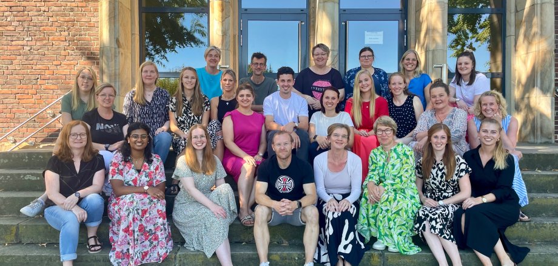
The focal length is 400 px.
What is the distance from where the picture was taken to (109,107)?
4.36 meters

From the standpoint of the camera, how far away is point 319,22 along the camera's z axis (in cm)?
650

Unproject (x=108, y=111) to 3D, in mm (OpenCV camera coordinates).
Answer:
(-1845, -234, 4371)

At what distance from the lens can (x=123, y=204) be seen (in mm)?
3521

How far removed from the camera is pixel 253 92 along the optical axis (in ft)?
14.6

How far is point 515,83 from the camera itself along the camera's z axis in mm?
7402

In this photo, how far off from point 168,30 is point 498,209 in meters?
6.43

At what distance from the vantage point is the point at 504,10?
7.57m

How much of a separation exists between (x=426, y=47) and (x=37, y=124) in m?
6.95

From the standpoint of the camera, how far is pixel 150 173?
3.72 metres

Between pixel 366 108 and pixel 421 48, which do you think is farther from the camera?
pixel 421 48

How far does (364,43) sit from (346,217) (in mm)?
4941

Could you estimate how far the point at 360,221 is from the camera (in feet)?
12.1

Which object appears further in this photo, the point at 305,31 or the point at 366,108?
the point at 305,31

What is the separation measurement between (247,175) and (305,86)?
1.73m

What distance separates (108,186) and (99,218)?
0.39 metres

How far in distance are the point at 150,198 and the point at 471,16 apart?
692cm

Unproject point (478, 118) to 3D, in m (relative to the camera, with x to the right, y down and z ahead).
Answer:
(2.07, -0.15, 4.18)

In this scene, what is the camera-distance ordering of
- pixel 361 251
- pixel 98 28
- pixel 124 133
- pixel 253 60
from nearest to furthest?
pixel 361 251 < pixel 124 133 < pixel 253 60 < pixel 98 28

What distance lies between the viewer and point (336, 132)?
3.72 meters

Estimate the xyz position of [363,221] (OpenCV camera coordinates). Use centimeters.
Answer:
(77, 81, 368)

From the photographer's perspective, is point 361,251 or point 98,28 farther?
point 98,28

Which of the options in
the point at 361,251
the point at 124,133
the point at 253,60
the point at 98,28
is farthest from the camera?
the point at 98,28
